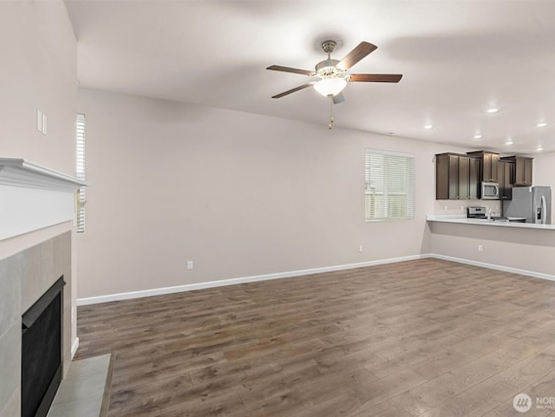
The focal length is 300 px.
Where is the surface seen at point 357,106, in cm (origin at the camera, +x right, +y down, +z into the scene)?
(118, -148, 436)

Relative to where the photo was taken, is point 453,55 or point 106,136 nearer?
point 453,55

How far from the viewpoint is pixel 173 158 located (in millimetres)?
4289

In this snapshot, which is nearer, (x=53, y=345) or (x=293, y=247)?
(x=53, y=345)

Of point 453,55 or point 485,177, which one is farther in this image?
point 485,177

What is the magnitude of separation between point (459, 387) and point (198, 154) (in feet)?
13.0

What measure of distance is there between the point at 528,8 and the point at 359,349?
290 centimetres

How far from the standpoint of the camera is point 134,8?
7.23 ft

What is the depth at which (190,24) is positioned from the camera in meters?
2.37

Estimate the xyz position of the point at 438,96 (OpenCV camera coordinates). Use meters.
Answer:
(2.10, -1.46, 3.83)

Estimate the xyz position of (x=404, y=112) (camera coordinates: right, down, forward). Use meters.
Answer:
(1.97, -1.48, 4.59)

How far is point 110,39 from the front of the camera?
2620 mm

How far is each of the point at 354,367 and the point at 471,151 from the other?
7.21 m

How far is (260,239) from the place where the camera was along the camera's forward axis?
489 cm

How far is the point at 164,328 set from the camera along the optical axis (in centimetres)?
312

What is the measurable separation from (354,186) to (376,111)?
161cm

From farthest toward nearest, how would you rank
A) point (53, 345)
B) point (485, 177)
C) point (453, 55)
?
1. point (485, 177)
2. point (453, 55)
3. point (53, 345)

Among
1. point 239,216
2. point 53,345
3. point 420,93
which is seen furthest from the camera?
point 239,216

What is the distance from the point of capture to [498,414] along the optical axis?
176cm

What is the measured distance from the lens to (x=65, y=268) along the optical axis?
7.29 ft

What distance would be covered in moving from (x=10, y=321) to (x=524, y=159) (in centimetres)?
1058

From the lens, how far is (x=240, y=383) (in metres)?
2.16

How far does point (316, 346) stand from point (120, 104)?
3728 mm
